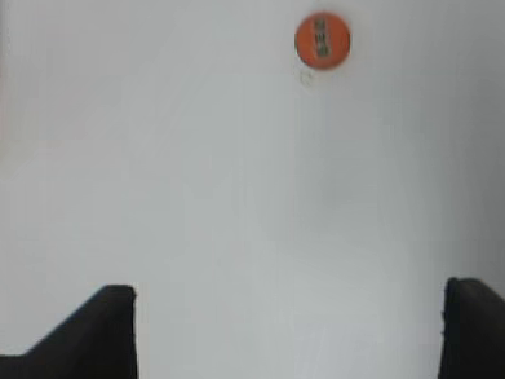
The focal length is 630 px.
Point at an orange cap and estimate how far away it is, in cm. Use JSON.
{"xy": [324, 38], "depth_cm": 30.6}
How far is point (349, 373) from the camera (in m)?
0.31
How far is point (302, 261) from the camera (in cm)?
31.5
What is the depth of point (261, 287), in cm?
31.7
